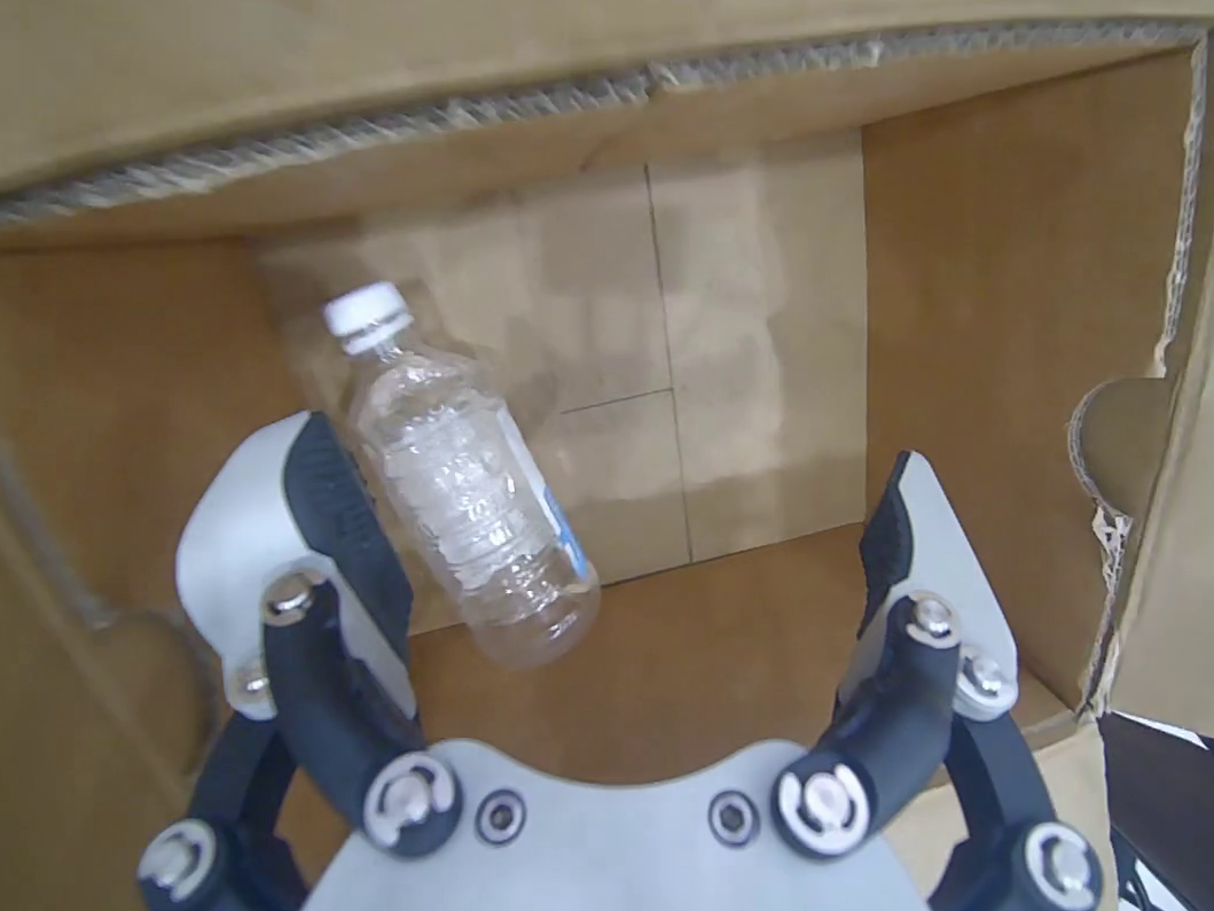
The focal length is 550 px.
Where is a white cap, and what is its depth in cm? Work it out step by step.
Location: (370, 313)
Edge pixels: (331, 333), (402, 297)
Size in pixels = √((402 - 331)² + (333 - 297)²) = 80 px
Physical size ≈ 3.0 cm
Distance from the camera = focal length × physical size / size in pixels = 550 × 3.0 / 80 = 20.6 cm
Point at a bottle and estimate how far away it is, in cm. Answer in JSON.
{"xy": [456, 469], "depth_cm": 22.7}
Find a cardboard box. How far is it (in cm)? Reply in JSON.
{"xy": [681, 247], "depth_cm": 26.8}
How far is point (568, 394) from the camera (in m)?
0.28
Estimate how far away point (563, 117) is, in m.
0.10
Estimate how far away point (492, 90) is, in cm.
9.3
